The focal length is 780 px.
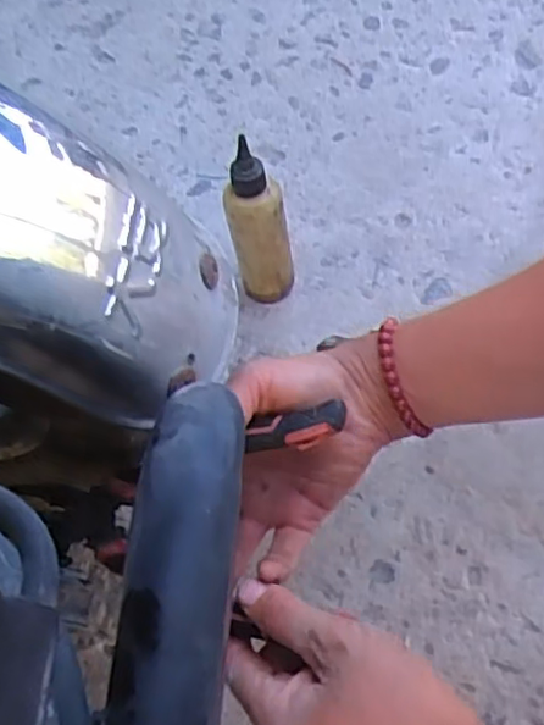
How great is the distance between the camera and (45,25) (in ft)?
2.39

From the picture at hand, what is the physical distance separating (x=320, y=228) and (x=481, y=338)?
260 mm

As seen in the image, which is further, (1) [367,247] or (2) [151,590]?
(1) [367,247]

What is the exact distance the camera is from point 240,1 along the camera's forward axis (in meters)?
0.72

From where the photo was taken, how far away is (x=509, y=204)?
0.60m

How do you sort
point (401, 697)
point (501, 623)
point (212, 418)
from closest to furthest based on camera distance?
point (212, 418) → point (401, 697) → point (501, 623)

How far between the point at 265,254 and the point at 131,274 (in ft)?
0.81

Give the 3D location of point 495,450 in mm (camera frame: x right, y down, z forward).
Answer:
(149, 59, 508)

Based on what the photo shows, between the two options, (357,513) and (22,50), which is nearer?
(357,513)

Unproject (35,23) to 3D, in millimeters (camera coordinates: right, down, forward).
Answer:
(-217, -311, 730)

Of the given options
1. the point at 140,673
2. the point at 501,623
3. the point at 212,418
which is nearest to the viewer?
the point at 140,673

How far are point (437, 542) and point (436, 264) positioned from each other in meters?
0.21

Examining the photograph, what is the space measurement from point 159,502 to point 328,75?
21.76 inches

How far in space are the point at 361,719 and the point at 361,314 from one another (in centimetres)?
31.3

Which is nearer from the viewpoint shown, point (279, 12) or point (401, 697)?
point (401, 697)

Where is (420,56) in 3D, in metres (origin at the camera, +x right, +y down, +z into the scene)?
(0.130, -0.267, 0.675)

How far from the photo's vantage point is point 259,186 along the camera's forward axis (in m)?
0.48

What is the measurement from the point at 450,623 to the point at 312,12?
543 mm

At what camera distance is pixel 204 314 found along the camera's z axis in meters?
0.32

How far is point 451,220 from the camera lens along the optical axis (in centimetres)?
59.8

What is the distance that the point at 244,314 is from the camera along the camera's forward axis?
1.894 feet

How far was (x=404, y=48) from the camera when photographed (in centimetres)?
68.2

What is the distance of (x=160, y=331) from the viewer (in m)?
0.30
